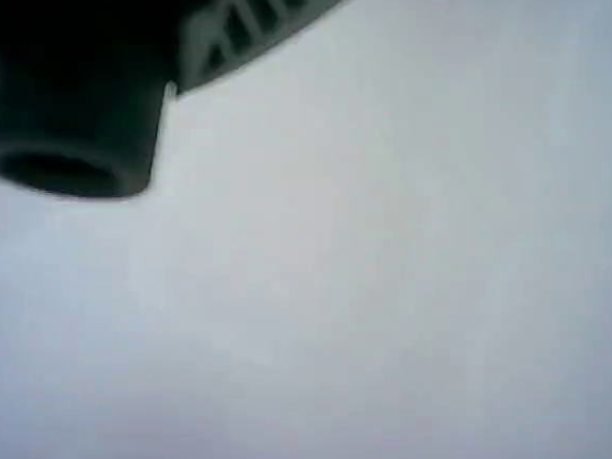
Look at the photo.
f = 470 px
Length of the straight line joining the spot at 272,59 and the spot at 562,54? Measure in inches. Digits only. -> 4.9
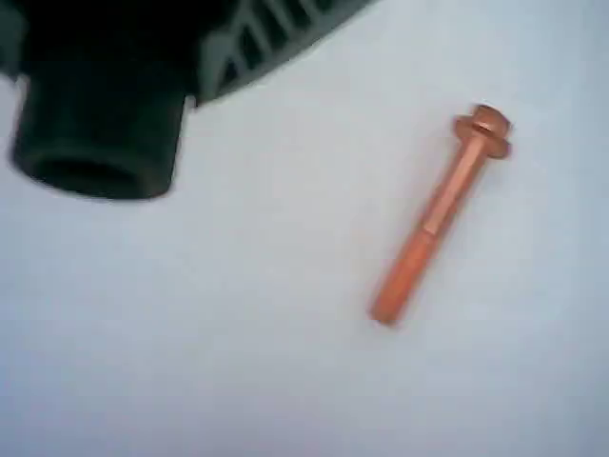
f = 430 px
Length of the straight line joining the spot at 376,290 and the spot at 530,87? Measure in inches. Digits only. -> 6.0
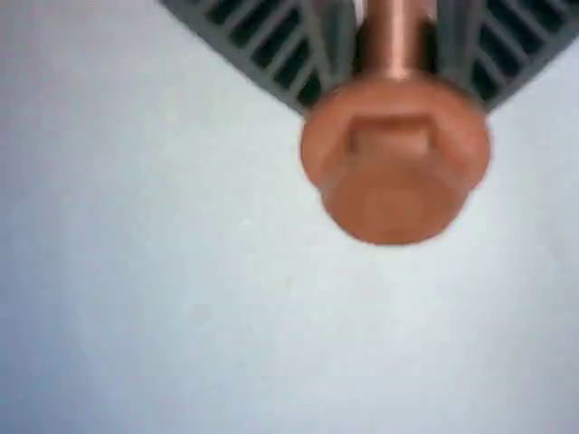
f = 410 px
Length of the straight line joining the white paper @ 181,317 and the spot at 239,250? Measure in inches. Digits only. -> 2.0
